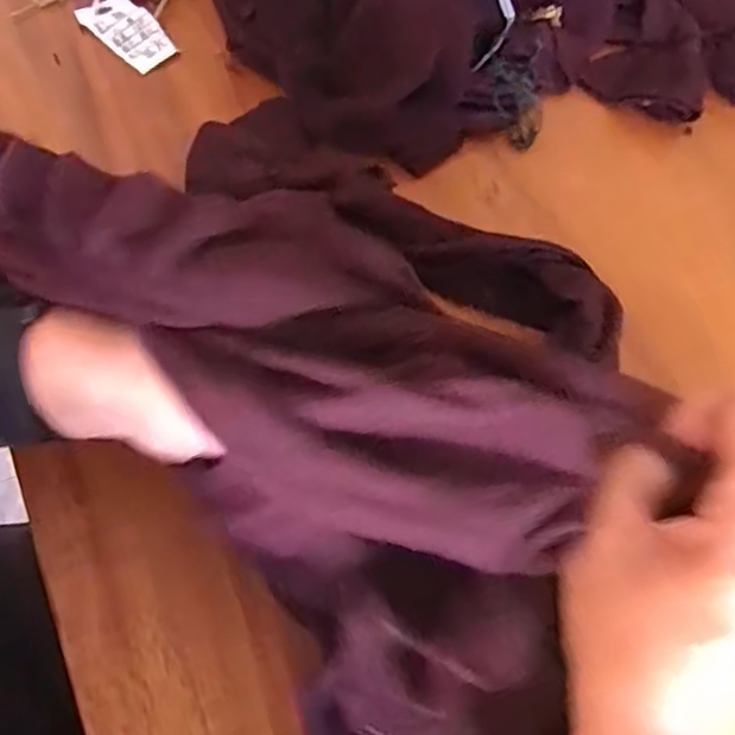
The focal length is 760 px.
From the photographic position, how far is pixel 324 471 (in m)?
0.215

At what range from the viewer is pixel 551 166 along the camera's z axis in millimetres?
505

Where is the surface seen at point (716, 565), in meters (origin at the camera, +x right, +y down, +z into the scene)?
(0.081, 0.046, 0.196)

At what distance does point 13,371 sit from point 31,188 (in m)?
0.066

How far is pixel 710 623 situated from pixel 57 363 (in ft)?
0.660

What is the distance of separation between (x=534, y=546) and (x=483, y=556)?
14mm

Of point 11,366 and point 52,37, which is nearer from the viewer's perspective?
point 11,366

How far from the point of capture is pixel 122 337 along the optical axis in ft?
0.779

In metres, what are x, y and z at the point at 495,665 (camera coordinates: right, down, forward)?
(0.036, 0.086, 0.235)

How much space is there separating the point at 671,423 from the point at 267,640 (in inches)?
7.67

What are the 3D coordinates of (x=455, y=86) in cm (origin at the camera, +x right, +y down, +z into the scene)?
(5.5, -18.1, 48.2)

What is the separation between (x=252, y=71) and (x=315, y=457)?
0.357m

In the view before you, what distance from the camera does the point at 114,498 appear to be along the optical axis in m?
0.344

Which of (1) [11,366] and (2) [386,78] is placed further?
(2) [386,78]

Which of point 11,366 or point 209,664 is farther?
point 209,664

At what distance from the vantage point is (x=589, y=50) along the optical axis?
55.2 centimetres

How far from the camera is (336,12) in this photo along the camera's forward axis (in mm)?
451

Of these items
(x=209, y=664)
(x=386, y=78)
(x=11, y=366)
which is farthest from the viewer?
(x=386, y=78)

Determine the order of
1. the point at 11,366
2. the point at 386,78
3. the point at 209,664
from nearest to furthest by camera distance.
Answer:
the point at 11,366 < the point at 209,664 < the point at 386,78

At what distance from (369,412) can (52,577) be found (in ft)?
0.644

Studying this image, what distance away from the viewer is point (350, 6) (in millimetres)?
446

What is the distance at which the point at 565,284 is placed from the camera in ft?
1.342

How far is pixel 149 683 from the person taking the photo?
318 mm
